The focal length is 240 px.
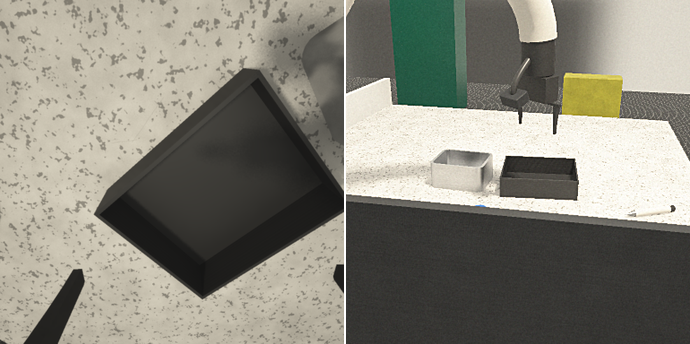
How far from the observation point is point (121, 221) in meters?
0.243

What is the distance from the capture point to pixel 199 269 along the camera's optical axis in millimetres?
299

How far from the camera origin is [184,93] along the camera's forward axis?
8.78 inches

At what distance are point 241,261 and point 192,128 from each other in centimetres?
16.2

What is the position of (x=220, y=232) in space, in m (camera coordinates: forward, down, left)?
(0.285, 0.072, -0.058)

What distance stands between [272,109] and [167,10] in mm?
120

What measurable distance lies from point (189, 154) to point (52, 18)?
162 millimetres

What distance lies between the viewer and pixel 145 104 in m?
0.228

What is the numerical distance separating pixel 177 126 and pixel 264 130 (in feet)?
0.278

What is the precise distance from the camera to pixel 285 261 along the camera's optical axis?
0.305m

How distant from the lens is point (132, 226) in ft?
0.821

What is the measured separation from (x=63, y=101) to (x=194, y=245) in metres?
0.210

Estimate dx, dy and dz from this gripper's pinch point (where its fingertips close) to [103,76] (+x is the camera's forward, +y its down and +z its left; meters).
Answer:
(0.123, -0.125, 0.076)

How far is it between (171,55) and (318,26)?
12.6cm

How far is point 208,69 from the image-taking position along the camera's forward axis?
0.214 meters

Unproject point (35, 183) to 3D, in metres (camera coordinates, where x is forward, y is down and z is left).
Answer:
(0.267, 0.012, 0.145)

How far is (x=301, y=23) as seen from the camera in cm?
19.6

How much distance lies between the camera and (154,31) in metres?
0.203

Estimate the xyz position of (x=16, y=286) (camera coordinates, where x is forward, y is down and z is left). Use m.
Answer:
(0.332, 0.151, 0.205)
